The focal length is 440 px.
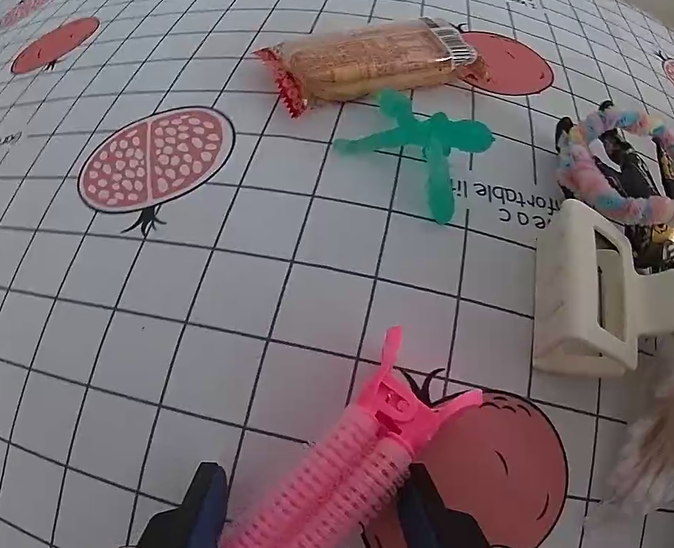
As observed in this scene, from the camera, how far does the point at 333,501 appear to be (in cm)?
9.9

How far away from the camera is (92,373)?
0.124 m

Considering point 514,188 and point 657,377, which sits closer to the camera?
point 657,377

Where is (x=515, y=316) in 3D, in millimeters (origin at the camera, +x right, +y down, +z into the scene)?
(59, 12, 135)

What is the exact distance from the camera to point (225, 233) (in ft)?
0.483

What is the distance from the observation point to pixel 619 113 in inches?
5.52

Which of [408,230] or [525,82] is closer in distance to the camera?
[408,230]

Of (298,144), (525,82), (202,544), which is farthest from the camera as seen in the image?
(525,82)

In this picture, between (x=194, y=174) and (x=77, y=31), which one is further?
(x=77, y=31)

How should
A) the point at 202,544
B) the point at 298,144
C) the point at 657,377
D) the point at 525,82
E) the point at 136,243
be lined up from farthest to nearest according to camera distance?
the point at 525,82 > the point at 298,144 > the point at 136,243 > the point at 657,377 > the point at 202,544

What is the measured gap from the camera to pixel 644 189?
0.438 feet

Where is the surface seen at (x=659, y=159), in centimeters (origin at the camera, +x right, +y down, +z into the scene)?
(13.1, -5.4, 14.0)

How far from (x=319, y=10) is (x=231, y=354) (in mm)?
199

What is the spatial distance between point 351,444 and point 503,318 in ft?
0.214

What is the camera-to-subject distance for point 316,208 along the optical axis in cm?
15.2

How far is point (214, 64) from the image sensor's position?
193 mm

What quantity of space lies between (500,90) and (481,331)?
12.5 cm

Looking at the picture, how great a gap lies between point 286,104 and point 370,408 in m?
0.118

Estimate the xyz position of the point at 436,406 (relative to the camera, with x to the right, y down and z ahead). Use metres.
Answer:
(0.030, 0.038, 0.121)

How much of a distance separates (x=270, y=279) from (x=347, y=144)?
6.3 cm

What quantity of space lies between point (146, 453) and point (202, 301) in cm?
5.1

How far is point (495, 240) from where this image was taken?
14.8 centimetres

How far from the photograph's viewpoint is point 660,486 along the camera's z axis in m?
0.089
